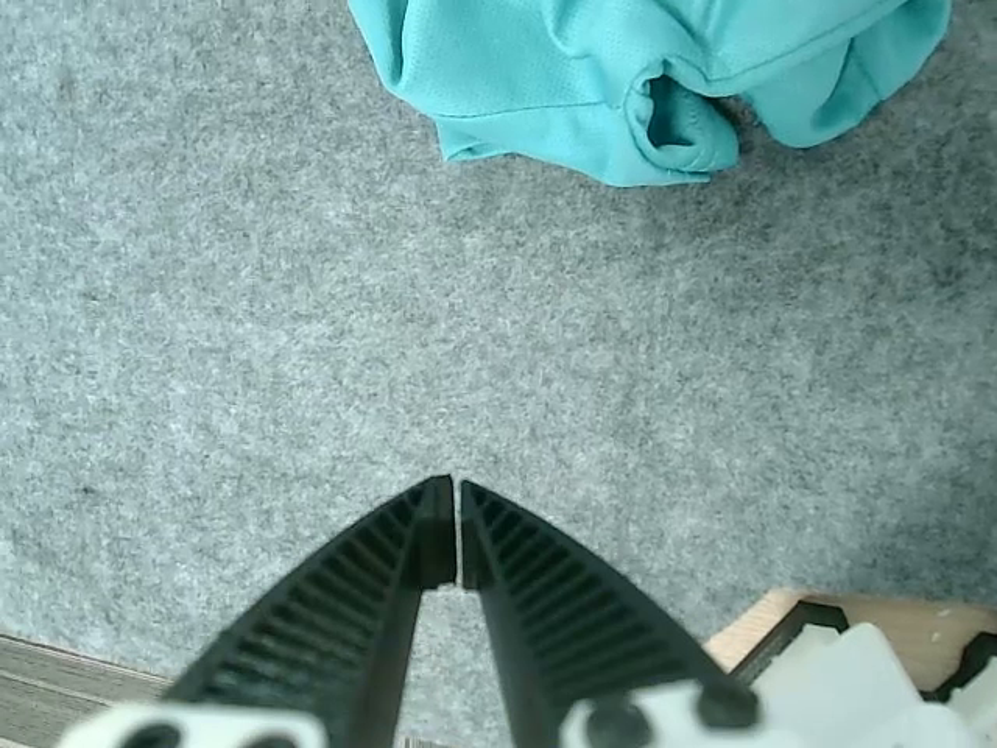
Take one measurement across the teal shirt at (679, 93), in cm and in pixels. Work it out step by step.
Real size ~ 13.8 cm
Edges: (393, 93), (891, 93)
Size in the image = 891 - 393 = 498 px
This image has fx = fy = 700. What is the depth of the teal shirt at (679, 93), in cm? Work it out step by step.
Depth = focal length * real size / size in the image = 700 * 13.8 / 498 = 19.4 cm
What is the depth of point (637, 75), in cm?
17.7
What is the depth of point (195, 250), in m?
0.264
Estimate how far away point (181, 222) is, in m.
0.263
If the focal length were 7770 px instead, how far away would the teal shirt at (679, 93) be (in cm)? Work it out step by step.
Depth = focal length * real size / size in the image = 7770 * 13.8 / 498 = 215.3 cm
